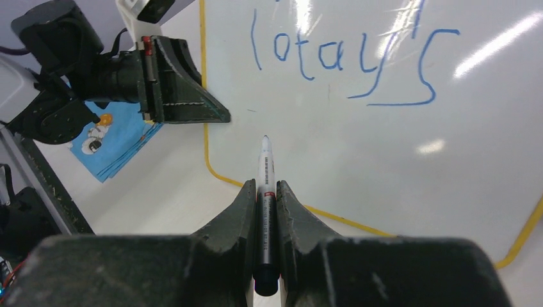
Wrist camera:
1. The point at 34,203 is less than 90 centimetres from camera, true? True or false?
True
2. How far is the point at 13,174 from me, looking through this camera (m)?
0.502 metres
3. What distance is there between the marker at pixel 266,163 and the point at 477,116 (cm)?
17.6 centimetres
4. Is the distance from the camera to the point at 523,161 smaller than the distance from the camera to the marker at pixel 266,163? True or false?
False
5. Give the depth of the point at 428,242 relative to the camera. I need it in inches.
1.4 inches
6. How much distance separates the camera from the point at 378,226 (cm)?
29.7 centimetres
